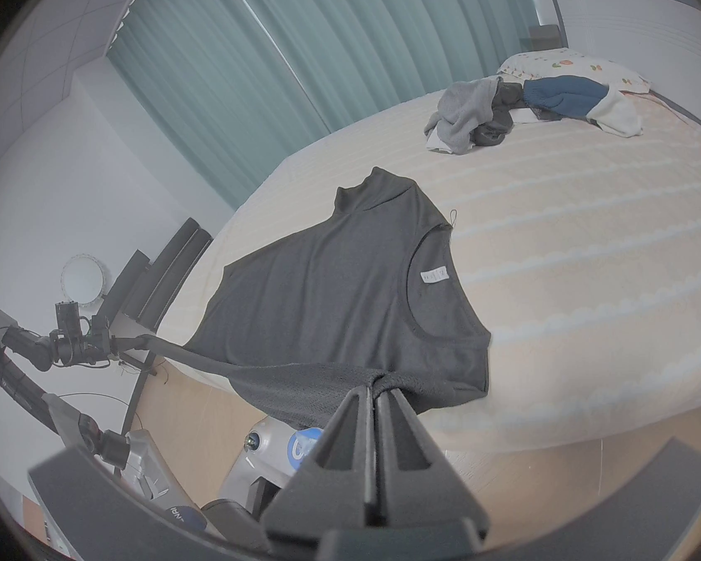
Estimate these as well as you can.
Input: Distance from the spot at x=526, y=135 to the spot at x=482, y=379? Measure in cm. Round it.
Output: approximately 50 cm
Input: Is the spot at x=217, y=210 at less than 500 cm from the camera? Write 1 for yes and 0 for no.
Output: 1
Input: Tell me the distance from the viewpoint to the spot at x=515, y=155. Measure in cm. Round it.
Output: approximately 30 cm
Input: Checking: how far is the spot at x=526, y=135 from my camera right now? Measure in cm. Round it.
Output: approximately 32 cm
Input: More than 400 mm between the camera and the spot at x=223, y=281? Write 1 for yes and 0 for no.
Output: 1
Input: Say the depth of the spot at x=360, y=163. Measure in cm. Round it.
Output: approximately 61 cm
